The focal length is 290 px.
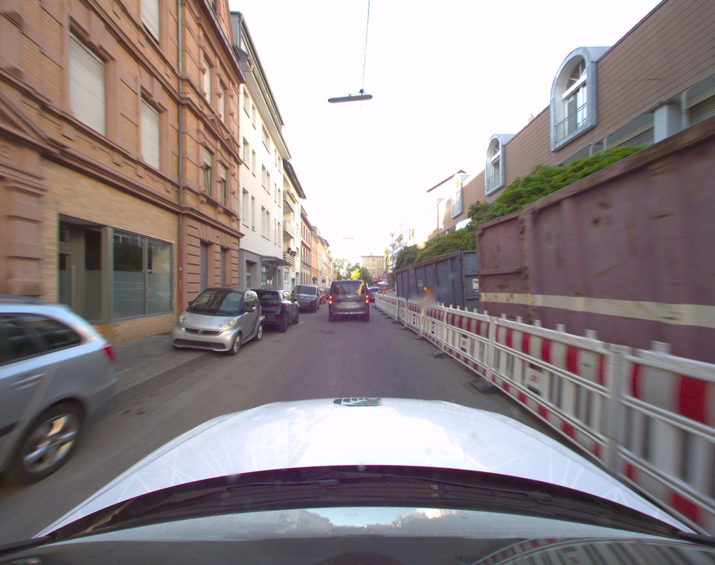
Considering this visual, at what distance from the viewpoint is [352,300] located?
12593 millimetres

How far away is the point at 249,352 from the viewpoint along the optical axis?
23.6ft

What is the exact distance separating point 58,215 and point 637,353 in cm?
929

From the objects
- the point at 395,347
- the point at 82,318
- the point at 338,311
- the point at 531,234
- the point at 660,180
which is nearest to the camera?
the point at 660,180

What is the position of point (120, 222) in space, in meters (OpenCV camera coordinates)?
(-6.11, -1.51, 7.51)

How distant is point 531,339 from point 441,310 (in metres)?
3.47

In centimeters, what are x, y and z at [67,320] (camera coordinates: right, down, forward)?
(-274, 36, 273)

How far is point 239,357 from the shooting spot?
260 inches

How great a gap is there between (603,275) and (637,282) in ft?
1.16

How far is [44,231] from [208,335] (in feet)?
11.7

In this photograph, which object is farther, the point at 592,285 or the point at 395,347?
the point at 395,347

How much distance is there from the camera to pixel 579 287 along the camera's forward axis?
3266 millimetres

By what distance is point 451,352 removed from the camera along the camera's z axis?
617 cm

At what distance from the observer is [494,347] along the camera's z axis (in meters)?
4.43

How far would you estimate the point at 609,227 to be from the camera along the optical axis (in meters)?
2.79

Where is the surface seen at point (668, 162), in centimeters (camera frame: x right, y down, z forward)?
(230, -87, 223)

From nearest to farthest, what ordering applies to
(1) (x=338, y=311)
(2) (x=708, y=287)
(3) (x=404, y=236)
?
(2) (x=708, y=287), (1) (x=338, y=311), (3) (x=404, y=236)

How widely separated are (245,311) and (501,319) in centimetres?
591

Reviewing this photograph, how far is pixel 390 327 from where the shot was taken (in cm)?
1109

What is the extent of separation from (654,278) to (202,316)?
7472 millimetres

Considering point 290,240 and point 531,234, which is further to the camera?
point 290,240

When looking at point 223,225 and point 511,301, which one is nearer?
point 511,301

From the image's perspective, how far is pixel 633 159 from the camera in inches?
96.1
